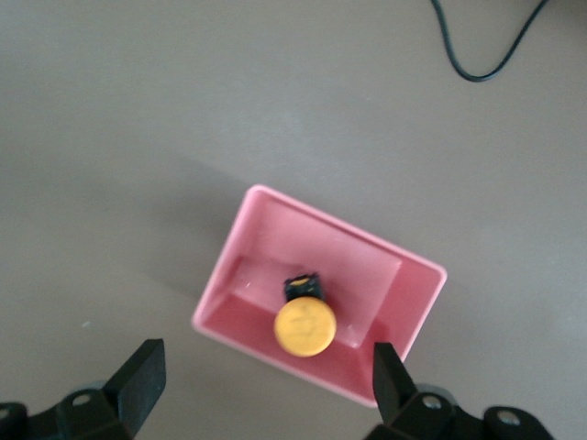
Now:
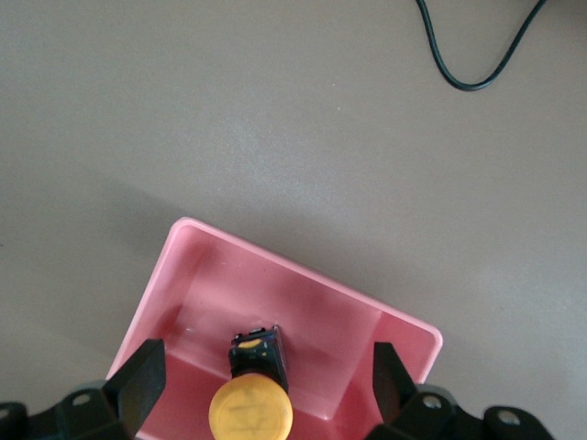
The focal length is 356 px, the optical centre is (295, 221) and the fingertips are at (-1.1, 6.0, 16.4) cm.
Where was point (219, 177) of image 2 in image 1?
[272, 155]
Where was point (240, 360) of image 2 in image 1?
[292, 294]
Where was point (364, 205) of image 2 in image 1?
[388, 177]
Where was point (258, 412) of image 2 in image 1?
[310, 322]
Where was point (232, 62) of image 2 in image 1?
[281, 61]
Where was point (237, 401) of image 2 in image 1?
[295, 315]
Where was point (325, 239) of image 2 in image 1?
[356, 204]
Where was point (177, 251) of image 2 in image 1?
[250, 210]
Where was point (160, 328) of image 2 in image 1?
[232, 271]
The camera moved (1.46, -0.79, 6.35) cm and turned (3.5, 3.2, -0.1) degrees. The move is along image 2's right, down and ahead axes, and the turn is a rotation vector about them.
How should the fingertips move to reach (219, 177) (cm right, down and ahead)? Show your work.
In image 1: (272, 155)
Lens distortion: small
Corrected for the turn = (272, 155) rotated by (-3.5, -3.2, 0.1) degrees = (252, 177)
Disparity in x = 252 - 219 = 33 px
Pixels from centre = 252 - 295 = -43 px
Depth = (focal length * move right - pixels from centre * move ahead) / disparity = (356 * 1.46 - (-43) * 6.35) / 33 = (519.76 - (-273.05)) / 33 = 792.81 / 33 = 24.0 cm
Right of the camera = (x - centre x) * depth / focal length = (219 - 295) * 24.0 / 356 = -5.1 cm
Down from the camera = (y - centre y) * depth / focal length = (177 - 221) * 24.0 / 356 = -3.0 cm
Offset = (right, down, depth) - fingertips = (-5.1, -3.0, 24.0) - (-1.1, 6.0, 16.4) = (-4.0, -9.0, 7.6) cm
Between the fingers? no
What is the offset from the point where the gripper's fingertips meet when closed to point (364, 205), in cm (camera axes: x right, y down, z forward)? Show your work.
In image 1: (388, 177)
Lens distortion: small
Corrected for the turn = (388, 177) rotated by (-3.5, -3.2, 0.1) degrees = (367, 200)
Disparity in y = 200 - 205 = -5 px, too small to triangulate
Depth by eye ~ 24.2 cm
Right of the camera = (x - centre x) * depth / focal length = (364 - 295) * 24.2 / 356 = 4.7 cm
Down from the camera = (y - centre y) * depth / focal length = (205 - 221) * 24.2 / 356 = -1.1 cm
Offset = (right, down, depth) - fingertips = (4.7, -1.1, 24.2) - (-1.1, 6.0, 16.4) = (5.8, -7.1, 7.8) cm
Between the fingers? no
